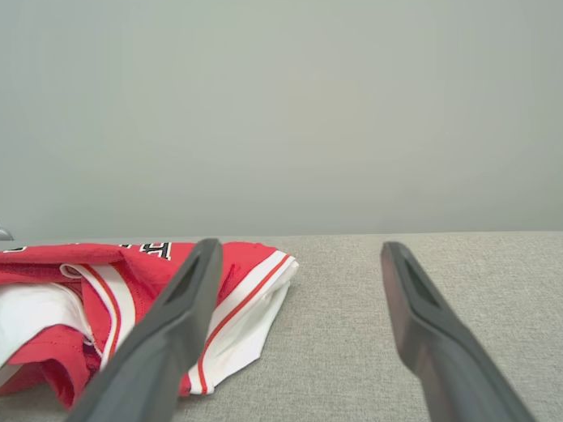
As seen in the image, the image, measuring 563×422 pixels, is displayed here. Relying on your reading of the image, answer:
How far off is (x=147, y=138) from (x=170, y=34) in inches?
6.87

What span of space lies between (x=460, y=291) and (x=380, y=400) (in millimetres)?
141

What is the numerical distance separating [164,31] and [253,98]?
16.0 centimetres

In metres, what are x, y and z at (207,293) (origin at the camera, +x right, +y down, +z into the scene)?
(-0.017, 0.019, 0.092)

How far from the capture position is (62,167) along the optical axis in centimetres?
74.1

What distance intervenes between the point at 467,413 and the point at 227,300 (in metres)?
0.233

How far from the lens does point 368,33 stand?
1.748ft

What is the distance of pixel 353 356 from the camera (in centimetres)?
28.0

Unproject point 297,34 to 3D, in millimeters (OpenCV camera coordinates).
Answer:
(23, -245, 551)

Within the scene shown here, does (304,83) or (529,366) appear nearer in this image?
(529,366)

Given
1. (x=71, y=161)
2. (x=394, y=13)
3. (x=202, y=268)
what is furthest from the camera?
(x=71, y=161)

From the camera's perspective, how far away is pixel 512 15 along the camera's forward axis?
488mm

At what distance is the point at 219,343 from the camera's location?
0.940 ft

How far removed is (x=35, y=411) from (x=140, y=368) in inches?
10.07

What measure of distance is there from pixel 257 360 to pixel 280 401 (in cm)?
4.0

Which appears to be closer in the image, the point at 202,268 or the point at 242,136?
the point at 202,268

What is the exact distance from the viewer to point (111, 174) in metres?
0.725

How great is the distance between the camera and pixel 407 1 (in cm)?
50.6

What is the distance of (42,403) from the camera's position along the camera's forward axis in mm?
263

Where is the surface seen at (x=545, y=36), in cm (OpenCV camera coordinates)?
(33.5, -22.1, 49.0)

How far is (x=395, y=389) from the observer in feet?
0.826

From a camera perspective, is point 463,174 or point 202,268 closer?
point 202,268

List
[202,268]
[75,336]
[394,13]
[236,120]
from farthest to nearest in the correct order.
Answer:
[236,120], [394,13], [75,336], [202,268]
